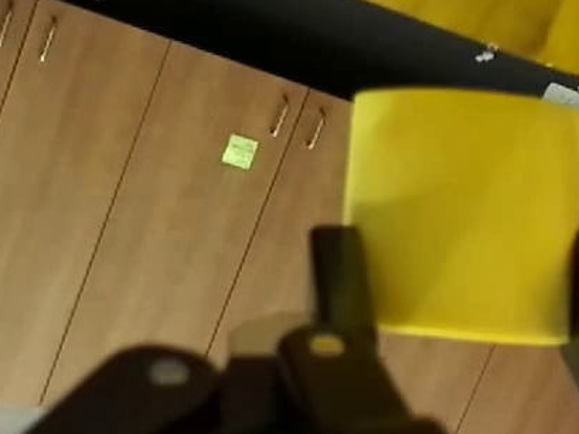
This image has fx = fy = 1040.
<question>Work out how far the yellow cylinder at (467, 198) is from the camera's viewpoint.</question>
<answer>About 15.4 centimeters.</answer>
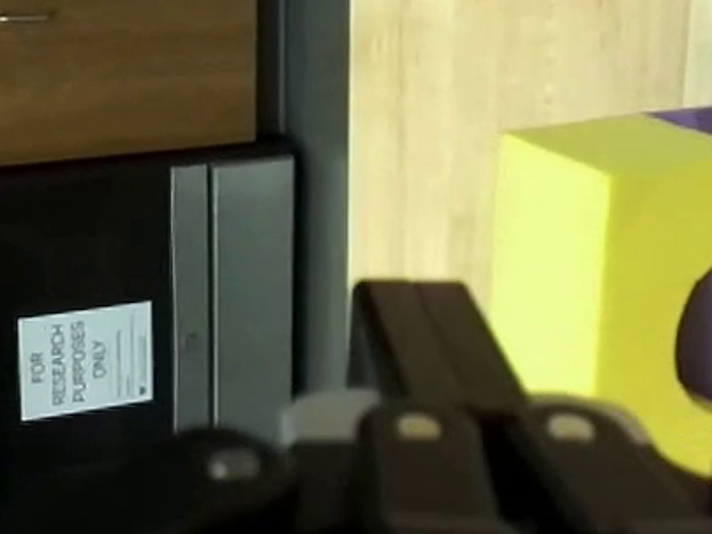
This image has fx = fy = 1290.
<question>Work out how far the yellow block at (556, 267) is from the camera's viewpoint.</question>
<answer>About 27.4 centimeters.</answer>
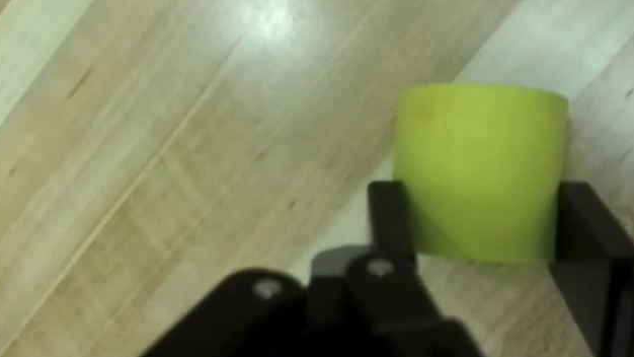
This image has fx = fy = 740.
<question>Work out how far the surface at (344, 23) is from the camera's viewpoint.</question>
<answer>About 20.4 centimeters.</answer>
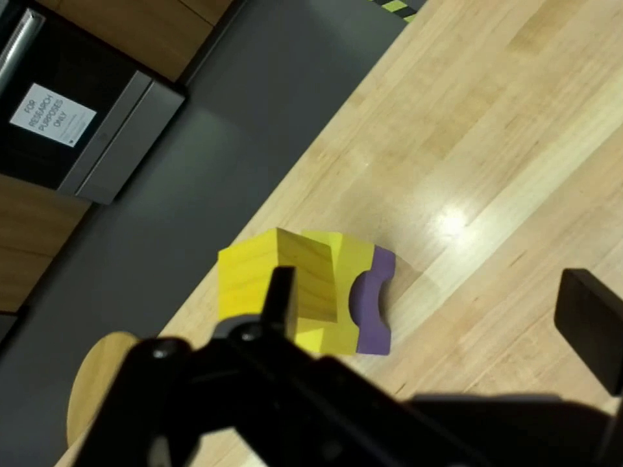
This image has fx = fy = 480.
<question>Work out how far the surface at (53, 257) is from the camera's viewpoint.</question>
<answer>About 303.8 centimeters.</answer>
